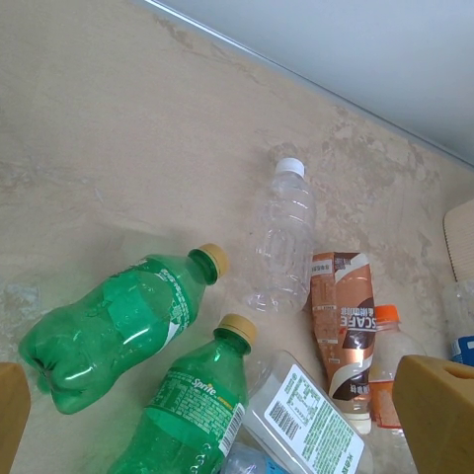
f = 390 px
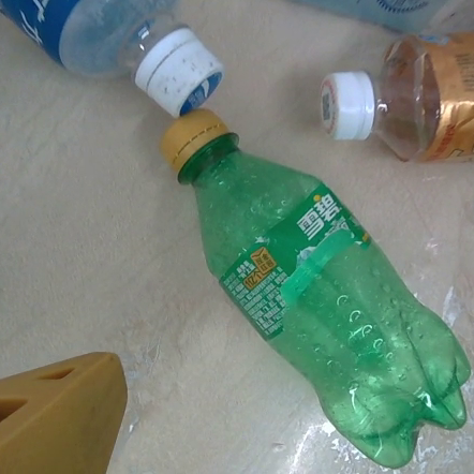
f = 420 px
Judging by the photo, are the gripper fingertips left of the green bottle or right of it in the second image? left
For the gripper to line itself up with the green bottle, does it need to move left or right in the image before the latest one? left
